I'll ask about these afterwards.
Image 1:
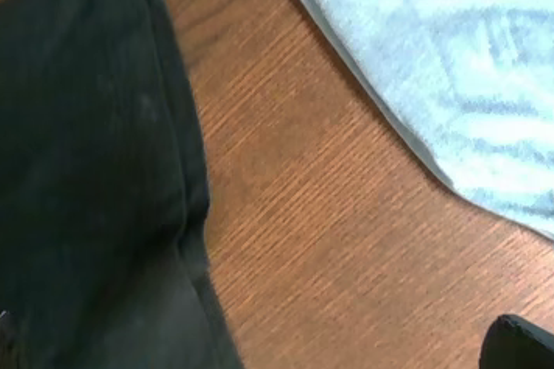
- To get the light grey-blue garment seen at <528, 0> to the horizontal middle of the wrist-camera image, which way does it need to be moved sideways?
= left
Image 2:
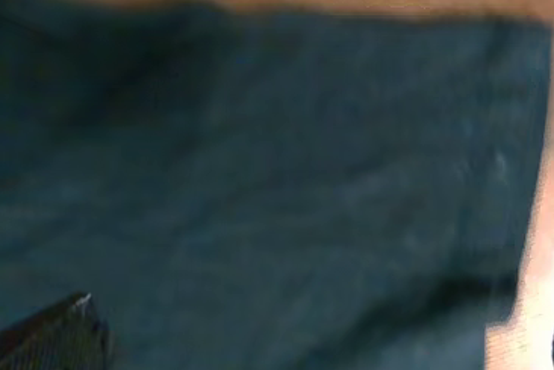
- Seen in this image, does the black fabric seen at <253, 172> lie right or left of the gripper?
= left
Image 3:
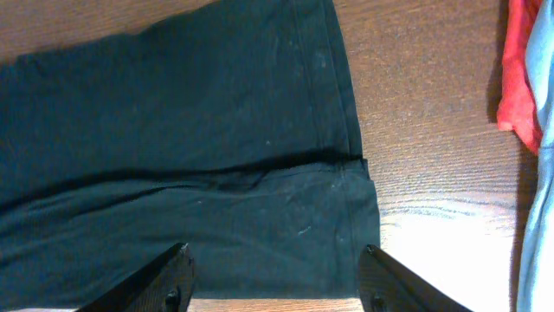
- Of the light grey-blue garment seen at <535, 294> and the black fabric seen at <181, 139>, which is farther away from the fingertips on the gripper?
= light grey-blue garment
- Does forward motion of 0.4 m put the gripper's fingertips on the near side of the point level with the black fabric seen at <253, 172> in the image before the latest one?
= No
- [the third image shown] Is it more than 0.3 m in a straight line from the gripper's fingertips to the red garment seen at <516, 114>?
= No
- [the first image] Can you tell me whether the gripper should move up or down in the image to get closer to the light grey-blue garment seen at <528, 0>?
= up
